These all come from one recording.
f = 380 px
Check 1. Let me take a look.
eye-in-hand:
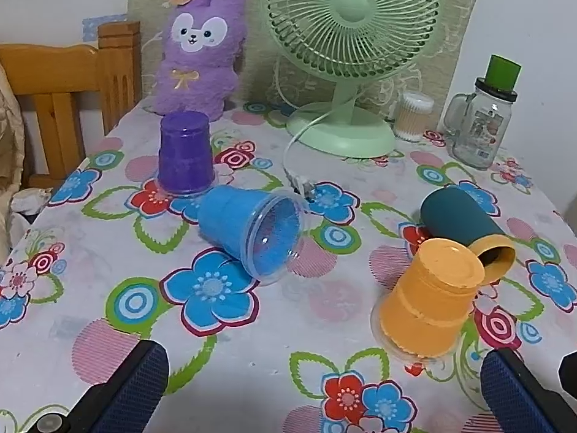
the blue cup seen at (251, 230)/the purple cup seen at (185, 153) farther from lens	the purple cup
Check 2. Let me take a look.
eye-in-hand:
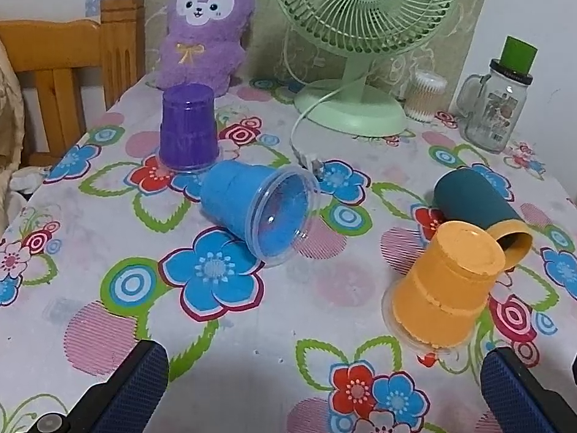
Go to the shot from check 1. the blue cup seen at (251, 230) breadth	6.3cm
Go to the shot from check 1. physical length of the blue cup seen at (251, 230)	9.2cm
